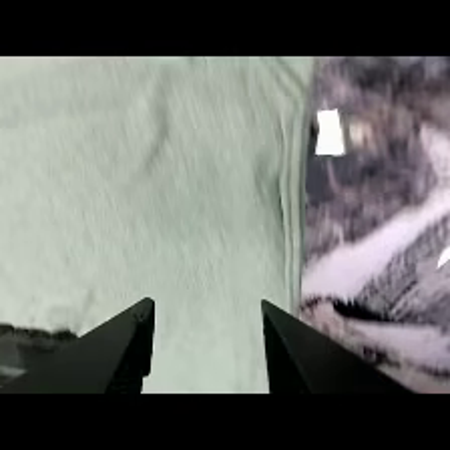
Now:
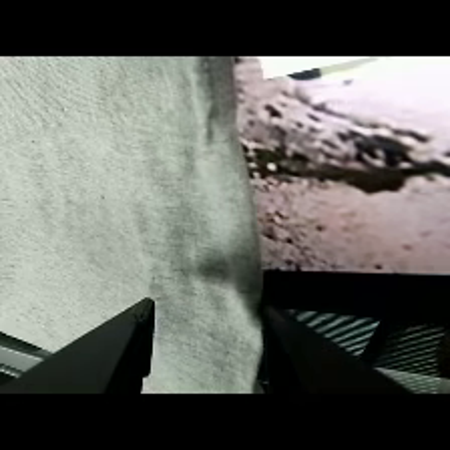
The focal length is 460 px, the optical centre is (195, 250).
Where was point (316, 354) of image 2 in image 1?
on the gripper
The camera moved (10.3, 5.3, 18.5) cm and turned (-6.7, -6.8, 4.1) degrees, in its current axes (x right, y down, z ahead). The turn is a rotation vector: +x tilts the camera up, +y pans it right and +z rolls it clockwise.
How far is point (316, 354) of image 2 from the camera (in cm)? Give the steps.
Same point in image 1: it moves with the camera, so can't triangulate
Depth by eye ≈ 12.6 cm
